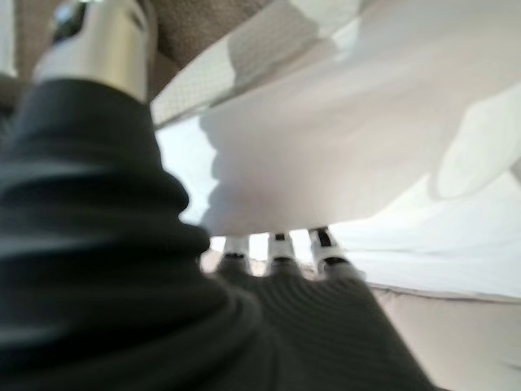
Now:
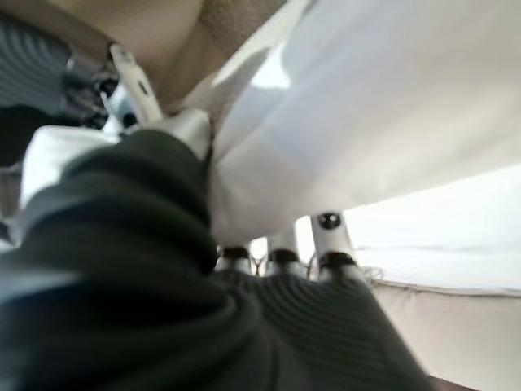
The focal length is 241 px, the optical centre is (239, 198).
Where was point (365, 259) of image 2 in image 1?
hidden
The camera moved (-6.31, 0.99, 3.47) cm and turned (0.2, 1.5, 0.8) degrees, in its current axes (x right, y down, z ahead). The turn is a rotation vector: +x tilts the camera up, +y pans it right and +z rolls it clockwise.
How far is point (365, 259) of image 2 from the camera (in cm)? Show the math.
Match in image 1: hidden, so can't triangulate
Estimated depth: about 77.5 cm
